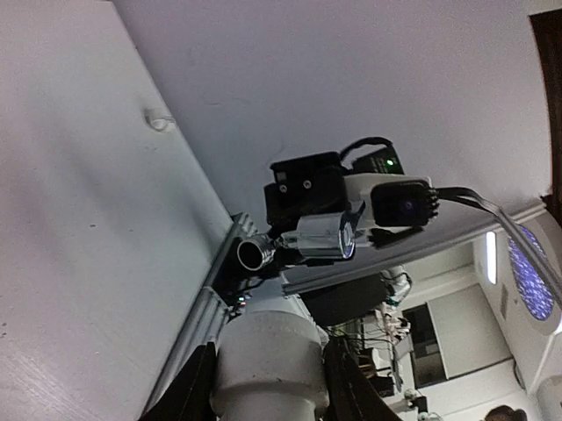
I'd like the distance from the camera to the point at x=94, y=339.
The camera is 337 mm from the point at x=94, y=339.

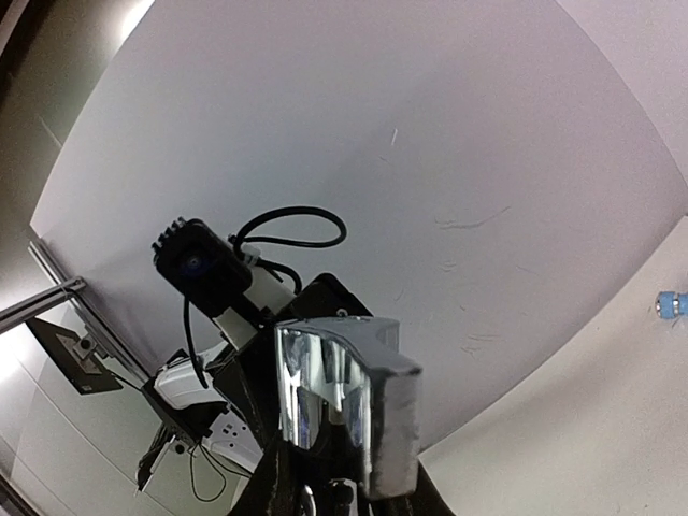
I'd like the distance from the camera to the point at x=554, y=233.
The camera is 528 mm from the point at x=554, y=233.

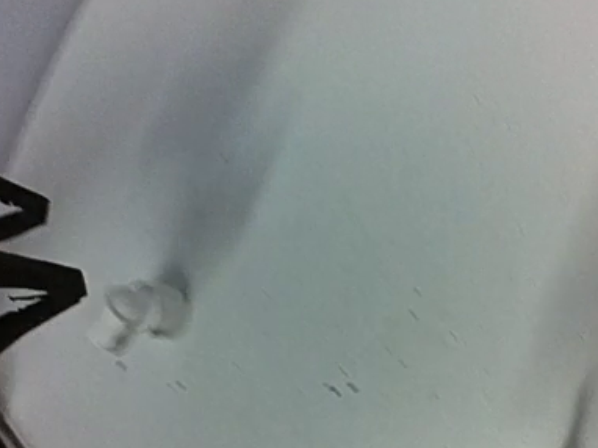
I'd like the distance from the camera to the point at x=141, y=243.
The camera is 413 mm from the point at x=141, y=243.

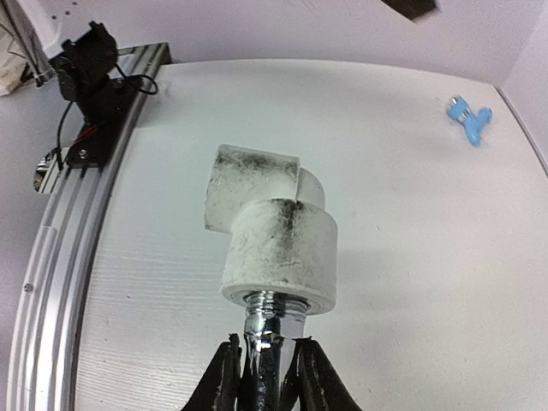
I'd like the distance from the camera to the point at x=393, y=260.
The camera is 300 mm from the point at x=393, y=260.

